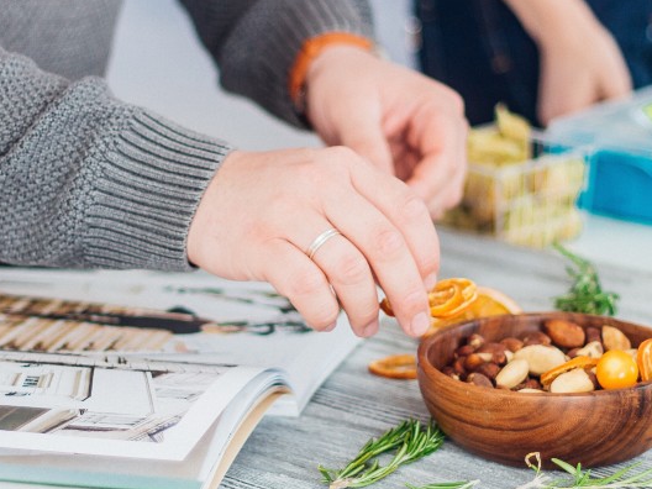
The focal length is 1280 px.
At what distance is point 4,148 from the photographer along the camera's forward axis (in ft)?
2.77

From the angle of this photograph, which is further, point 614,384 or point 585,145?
point 585,145

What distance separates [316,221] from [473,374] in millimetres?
135

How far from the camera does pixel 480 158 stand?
1278 mm

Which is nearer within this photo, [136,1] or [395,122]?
[395,122]

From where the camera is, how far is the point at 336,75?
1.14m

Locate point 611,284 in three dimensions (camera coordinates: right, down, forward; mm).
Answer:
(247, 35, 1100)

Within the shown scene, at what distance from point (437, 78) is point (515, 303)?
2.74 feet

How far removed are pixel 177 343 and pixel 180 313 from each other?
0.07 m

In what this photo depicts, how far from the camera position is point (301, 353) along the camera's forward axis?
0.92 metres

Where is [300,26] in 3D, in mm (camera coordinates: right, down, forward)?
(-24, -204, 1205)

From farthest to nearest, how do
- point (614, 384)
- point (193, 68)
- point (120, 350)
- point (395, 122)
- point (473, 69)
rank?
point (193, 68), point (473, 69), point (395, 122), point (120, 350), point (614, 384)

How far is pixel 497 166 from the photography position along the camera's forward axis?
1.26 meters

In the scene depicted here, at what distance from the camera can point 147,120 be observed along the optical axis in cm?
84

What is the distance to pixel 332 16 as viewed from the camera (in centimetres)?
120

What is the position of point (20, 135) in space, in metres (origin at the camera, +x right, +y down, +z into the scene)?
(-0.20, -0.07, 0.84)

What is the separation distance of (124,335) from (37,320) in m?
0.08

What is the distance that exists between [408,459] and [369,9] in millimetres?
674

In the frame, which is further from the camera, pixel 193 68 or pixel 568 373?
pixel 193 68

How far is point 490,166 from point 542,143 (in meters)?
0.10

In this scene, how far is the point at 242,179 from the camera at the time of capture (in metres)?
0.83

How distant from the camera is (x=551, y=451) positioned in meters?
0.75

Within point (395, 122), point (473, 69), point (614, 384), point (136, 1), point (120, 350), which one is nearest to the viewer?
point (614, 384)
